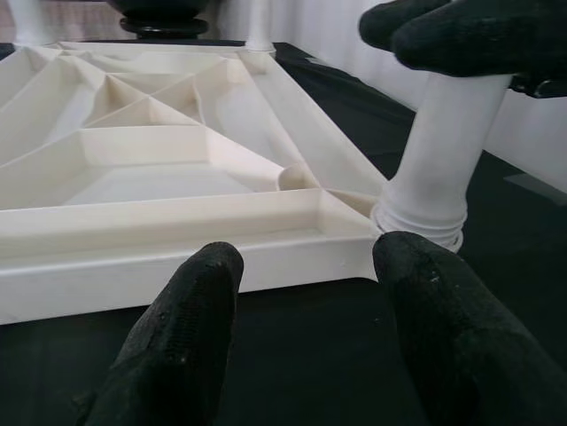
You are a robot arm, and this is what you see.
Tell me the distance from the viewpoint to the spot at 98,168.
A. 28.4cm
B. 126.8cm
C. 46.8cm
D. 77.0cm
A.

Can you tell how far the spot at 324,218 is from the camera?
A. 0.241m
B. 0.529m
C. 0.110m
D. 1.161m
A.

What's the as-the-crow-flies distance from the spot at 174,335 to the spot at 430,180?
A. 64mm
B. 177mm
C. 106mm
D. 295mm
B.

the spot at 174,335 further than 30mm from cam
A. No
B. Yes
B.

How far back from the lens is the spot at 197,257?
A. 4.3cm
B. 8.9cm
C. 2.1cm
B.

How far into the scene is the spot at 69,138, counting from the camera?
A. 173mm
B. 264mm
B.

